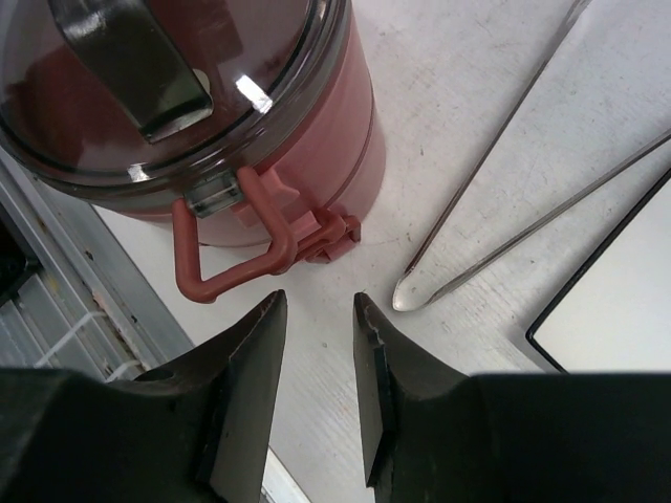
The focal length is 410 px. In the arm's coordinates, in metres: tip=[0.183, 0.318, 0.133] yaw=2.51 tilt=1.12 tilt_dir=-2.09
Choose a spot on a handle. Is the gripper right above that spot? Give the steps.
Handle: at (278, 259)
Spot straight below the gripper: (366, 323)
Gap right in the picture ≈ -0.003 m
Gap up in the picture ≈ 0.009 m
Picture right, in the arm's axes = (cos(yaw), sin(yaw)) = (cos(2.51), sin(2.51)) = (-0.807, 0.590)
Picture up, in the arm's axes = (-sin(yaw), cos(yaw)) = (-0.590, -0.807)
Move = gap right × picture right + gap up × picture up = -0.003 × (-0.807, 0.590) + 0.009 × (-0.590, -0.807) = (-0.003, -0.009) m
New position = tip + move = (0.183, 0.318) + (-0.003, -0.009) = (0.180, 0.309) m
Distance to move = √((-0.003)² + (-0.009)²) = 0.009 m
Lined up (within 0.02 m)? 0.009 < 0.02, so yes
